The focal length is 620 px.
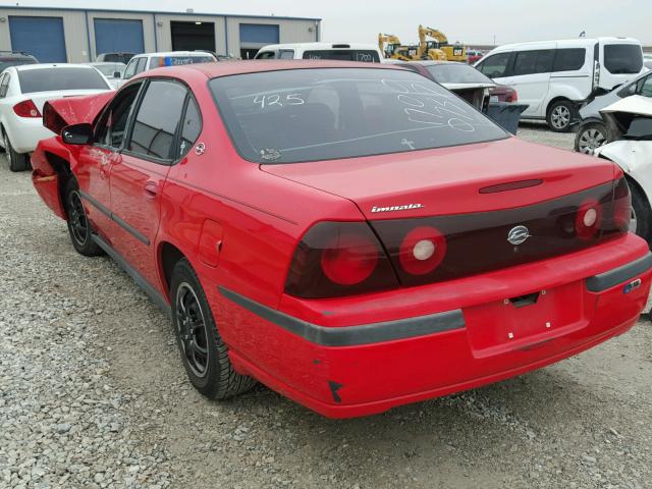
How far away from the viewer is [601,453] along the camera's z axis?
8.23ft

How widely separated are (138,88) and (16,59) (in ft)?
53.0

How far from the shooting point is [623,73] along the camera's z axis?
13383 mm

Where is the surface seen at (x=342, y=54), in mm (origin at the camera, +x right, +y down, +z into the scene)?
(306, -3457, 11273)

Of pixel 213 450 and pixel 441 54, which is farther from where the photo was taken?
pixel 441 54

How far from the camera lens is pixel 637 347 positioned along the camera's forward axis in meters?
3.50

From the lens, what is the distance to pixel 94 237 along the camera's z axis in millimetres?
4652

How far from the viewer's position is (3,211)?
22.9ft

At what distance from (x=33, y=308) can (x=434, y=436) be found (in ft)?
9.21

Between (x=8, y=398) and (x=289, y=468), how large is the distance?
147cm

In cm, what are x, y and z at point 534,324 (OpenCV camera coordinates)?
(76, 29, 226)

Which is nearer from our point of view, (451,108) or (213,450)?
(213,450)

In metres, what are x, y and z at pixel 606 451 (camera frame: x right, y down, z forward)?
(1.14, 0.84, 2.52)

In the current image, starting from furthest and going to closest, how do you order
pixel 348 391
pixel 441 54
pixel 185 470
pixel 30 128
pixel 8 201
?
pixel 441 54, pixel 30 128, pixel 8 201, pixel 185 470, pixel 348 391

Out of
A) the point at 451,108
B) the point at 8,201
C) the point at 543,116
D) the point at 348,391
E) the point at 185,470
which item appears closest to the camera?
the point at 348,391

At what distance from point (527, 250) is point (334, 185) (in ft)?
2.46

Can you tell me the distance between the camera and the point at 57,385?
309 centimetres

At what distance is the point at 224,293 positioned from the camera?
7.98 ft

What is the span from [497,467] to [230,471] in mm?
1051

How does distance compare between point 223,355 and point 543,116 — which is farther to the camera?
point 543,116

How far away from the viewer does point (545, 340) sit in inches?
89.8

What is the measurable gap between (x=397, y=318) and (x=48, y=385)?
2.00 m

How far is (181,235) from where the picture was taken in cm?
274
